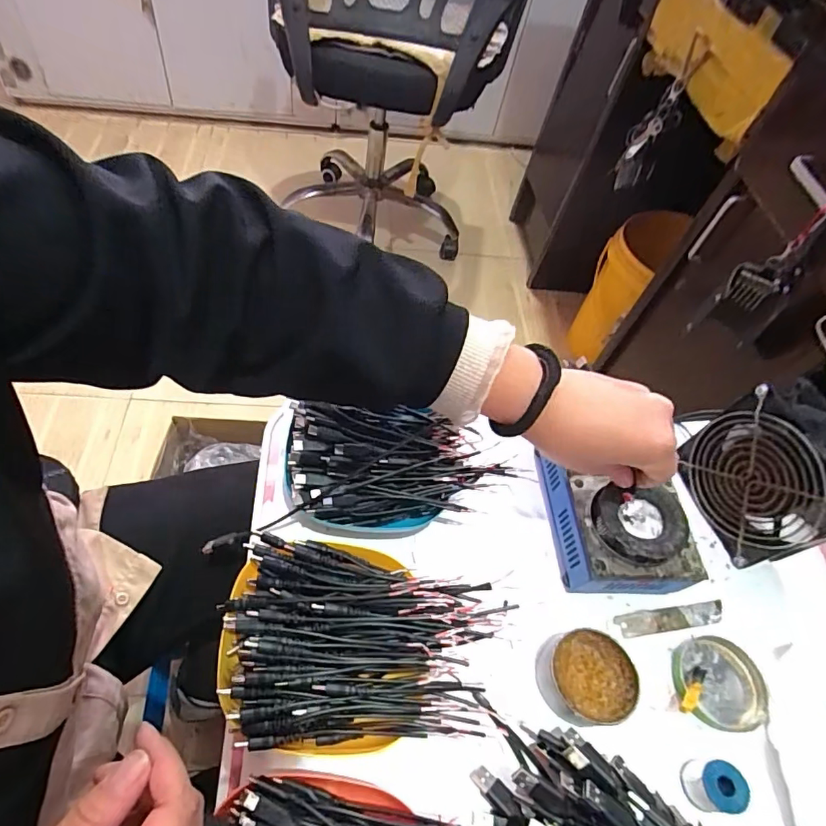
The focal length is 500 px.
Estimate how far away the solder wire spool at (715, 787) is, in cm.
33.6
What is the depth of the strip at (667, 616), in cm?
40.7
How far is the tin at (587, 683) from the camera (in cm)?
36.5
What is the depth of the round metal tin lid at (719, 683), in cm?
38.2
